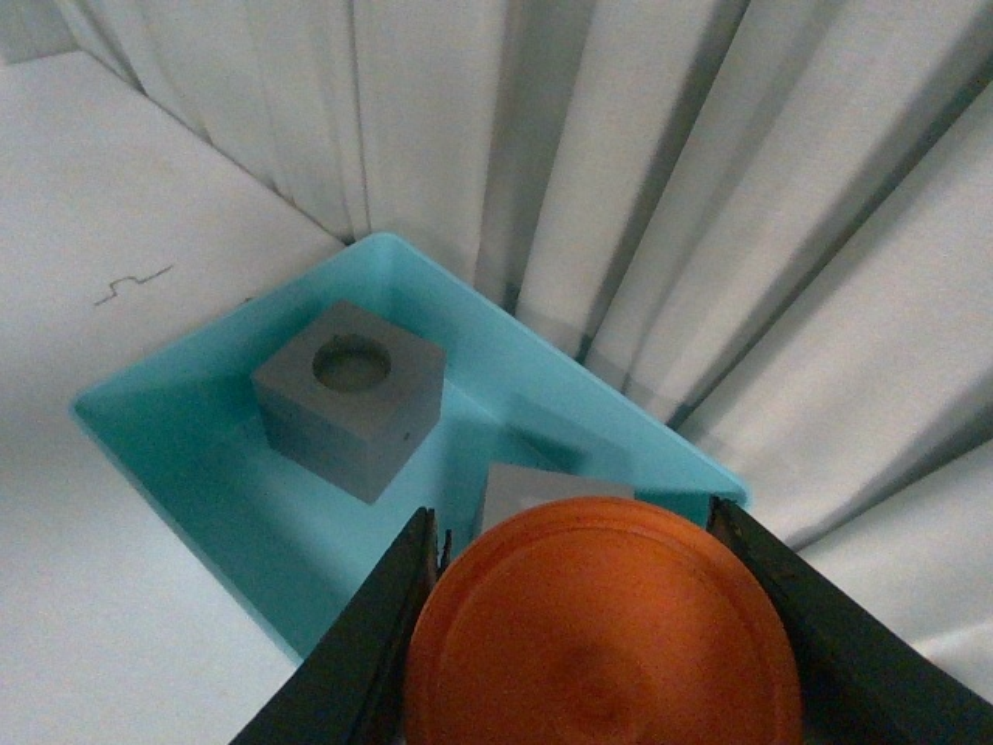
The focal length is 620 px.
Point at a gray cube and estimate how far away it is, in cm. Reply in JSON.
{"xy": [349, 395], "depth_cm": 38.7}
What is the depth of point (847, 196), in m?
0.270
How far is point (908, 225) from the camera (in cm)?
25.1
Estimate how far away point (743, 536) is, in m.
0.081
